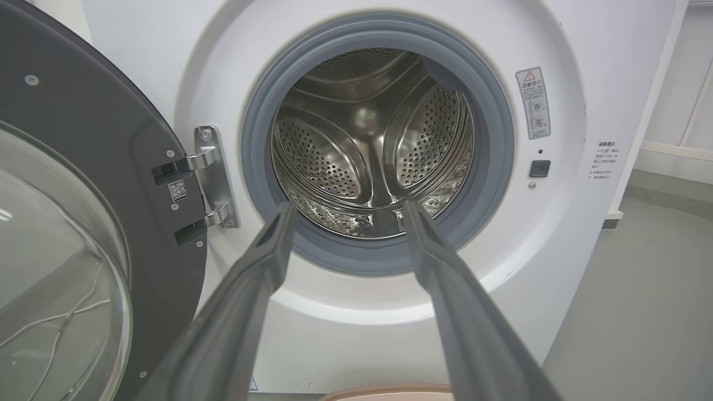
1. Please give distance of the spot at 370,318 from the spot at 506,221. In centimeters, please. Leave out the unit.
25.4
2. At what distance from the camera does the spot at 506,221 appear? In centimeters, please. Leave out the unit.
37.6
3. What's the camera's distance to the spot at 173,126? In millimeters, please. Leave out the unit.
310
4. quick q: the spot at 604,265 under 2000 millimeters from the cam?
yes
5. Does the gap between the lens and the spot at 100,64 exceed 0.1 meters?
yes
